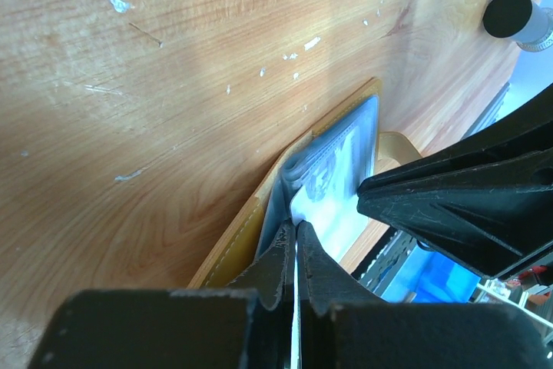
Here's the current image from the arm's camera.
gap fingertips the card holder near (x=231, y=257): 3.8 centimetres.
